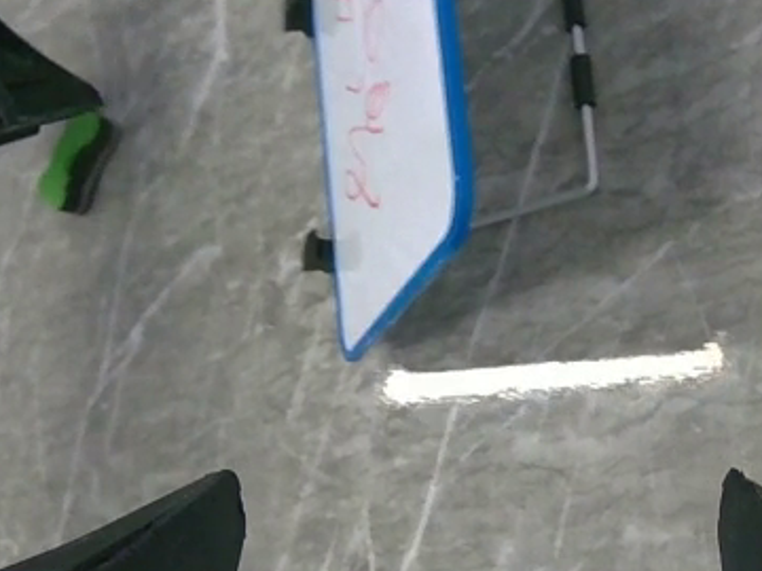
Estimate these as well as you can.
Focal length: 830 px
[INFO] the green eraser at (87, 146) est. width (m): 0.034
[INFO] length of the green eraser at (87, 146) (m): 0.074
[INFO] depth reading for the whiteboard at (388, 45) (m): 0.326
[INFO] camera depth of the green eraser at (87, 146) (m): 0.569
